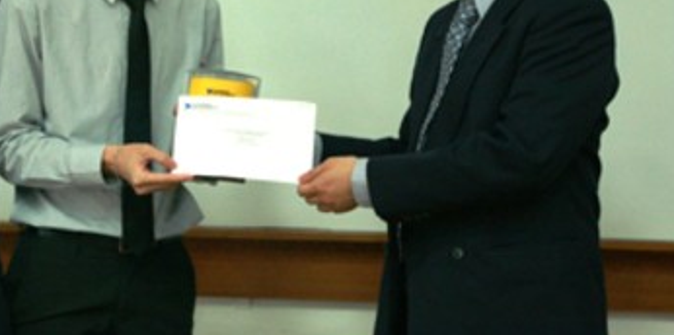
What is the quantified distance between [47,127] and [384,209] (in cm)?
60

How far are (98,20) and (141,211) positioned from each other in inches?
13.6

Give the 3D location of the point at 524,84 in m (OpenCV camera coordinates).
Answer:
(0.29, -0.13, 2.18)

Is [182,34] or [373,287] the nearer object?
[182,34]

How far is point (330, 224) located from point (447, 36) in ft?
3.01

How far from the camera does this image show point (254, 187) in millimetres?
3200

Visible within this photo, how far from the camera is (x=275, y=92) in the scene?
3194mm

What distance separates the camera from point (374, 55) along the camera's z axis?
3201 millimetres

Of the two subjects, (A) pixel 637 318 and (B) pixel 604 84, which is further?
(A) pixel 637 318

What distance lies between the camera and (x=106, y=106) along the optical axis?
2341 mm

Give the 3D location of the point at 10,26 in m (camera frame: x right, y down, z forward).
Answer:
(-0.56, -0.24, 2.30)

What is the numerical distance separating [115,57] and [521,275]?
2.55ft

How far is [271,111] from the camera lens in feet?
7.47

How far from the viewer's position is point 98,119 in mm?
2336

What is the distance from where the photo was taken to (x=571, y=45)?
219 cm

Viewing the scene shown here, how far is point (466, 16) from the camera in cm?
233

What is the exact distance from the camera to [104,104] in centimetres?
234

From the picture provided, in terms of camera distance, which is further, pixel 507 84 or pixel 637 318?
pixel 637 318

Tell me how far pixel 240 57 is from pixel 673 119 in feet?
3.29

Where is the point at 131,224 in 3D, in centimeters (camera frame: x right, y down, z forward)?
(-35, 10, 230)

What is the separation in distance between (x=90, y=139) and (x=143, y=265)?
24 centimetres
